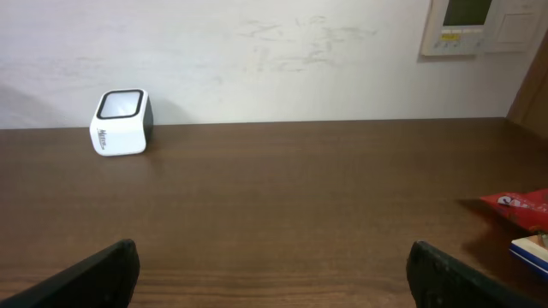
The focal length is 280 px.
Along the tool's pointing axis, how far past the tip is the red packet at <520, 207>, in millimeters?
198 millimeters
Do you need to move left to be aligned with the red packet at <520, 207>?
no
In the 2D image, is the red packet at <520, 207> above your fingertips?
yes
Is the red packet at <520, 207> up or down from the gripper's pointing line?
down
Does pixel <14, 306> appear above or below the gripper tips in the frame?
below
